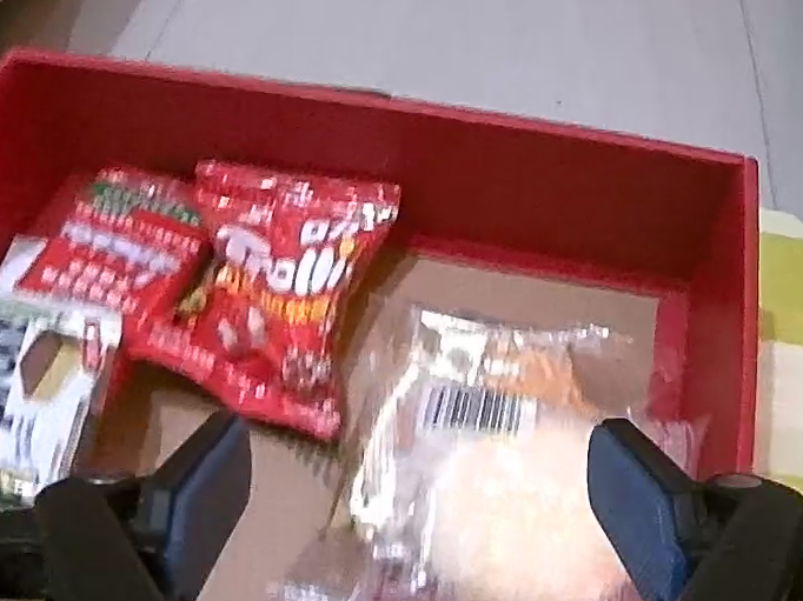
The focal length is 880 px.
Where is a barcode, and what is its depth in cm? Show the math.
Pixel: (477, 409)
Opposite edges: (422, 406), (535, 411)
Apparent size = √((535 − 422)² + (411 − 406)²) = 113 px
Physical size ≈ 2.9 cm
Distance = focal length × physical size / apparent size = 880 × 2.9 / 113 = 22.6 cm
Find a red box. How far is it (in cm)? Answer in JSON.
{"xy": [529, 197], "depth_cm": 30.7}
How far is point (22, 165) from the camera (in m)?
0.331
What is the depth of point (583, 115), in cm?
77.1
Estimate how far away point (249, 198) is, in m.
0.324
